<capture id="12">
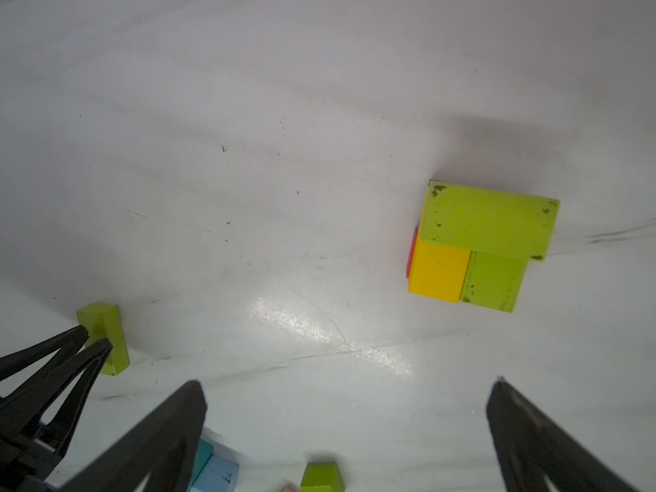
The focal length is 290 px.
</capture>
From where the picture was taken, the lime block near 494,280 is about 16 cm away.
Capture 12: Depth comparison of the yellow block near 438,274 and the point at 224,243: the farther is the point at 224,243.
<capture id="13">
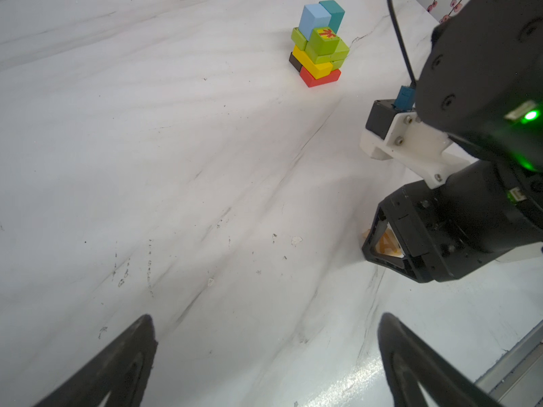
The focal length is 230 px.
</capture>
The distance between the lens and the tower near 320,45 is 31 cm.
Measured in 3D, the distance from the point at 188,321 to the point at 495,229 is 23 cm.
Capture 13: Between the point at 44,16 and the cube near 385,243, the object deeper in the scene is the point at 44,16.
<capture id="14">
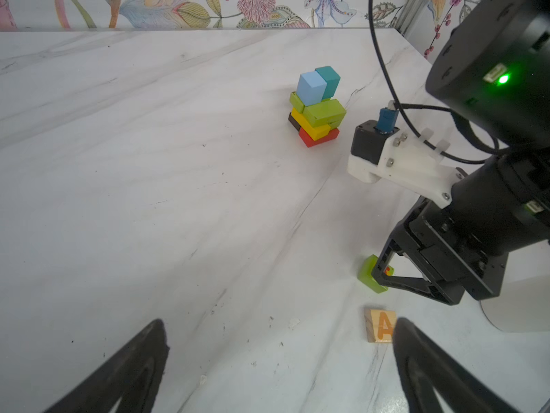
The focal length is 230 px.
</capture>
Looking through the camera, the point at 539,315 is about 24 cm away.
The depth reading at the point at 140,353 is 8 cm.
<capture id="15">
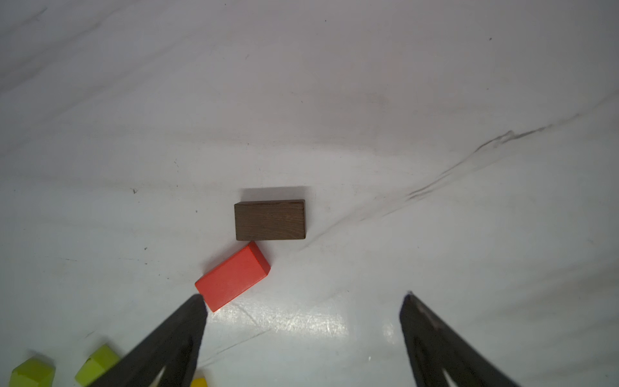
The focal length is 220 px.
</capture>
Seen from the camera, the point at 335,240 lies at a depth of 19 cm.
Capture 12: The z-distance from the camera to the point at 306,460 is 27 cm.
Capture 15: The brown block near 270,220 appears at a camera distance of 18 cm.
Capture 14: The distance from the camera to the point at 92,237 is 25 cm.
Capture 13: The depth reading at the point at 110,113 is 26 cm.
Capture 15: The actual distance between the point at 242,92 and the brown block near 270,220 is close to 11 cm.
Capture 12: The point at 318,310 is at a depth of 23 cm.
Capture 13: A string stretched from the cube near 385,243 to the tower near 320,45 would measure 26 cm.
